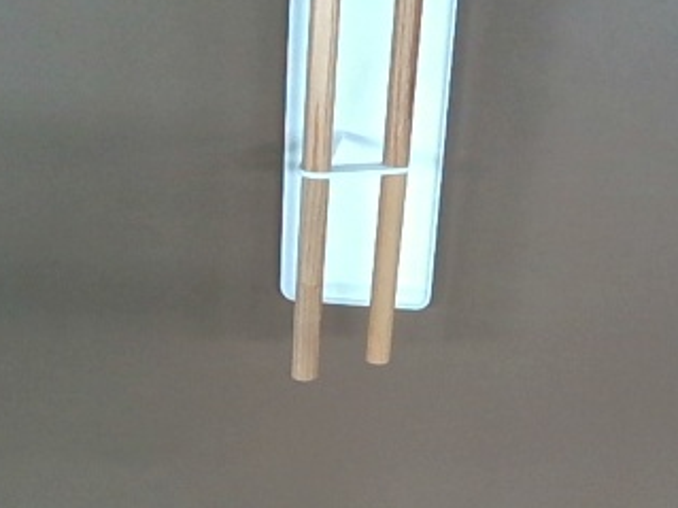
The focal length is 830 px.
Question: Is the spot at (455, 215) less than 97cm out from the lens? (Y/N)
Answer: Y

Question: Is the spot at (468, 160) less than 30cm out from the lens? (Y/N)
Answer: N

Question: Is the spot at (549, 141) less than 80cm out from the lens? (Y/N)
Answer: Y

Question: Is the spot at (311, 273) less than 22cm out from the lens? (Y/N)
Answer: N

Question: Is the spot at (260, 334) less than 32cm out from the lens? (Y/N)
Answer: N

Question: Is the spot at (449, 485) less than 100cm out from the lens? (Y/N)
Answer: Y

